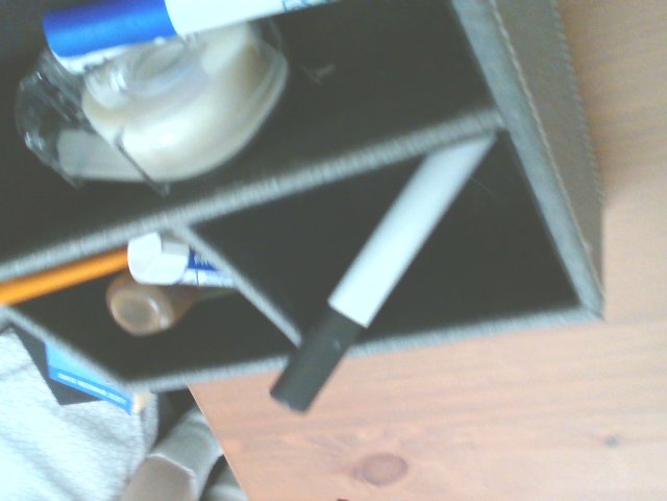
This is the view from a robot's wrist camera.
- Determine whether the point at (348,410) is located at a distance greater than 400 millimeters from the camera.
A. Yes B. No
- B
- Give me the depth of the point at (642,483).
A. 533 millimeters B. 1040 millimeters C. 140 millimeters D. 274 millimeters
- D
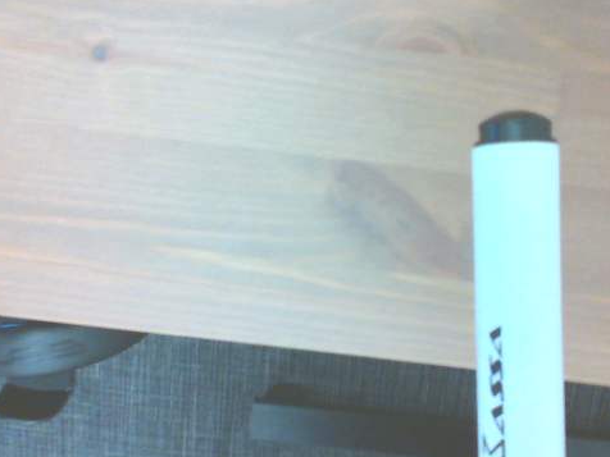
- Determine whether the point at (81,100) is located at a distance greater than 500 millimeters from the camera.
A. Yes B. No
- B
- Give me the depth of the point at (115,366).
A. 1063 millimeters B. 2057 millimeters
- A
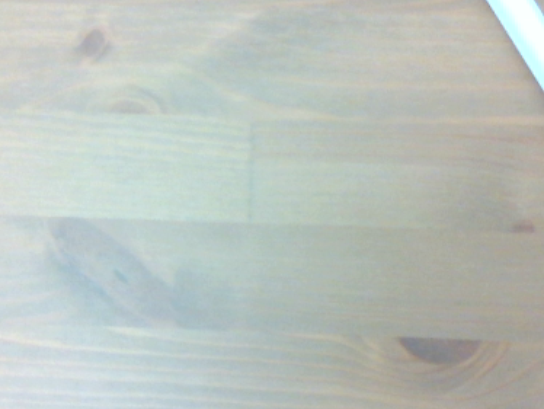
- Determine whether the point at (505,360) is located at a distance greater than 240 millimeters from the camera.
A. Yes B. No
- A
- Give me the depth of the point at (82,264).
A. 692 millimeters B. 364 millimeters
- B
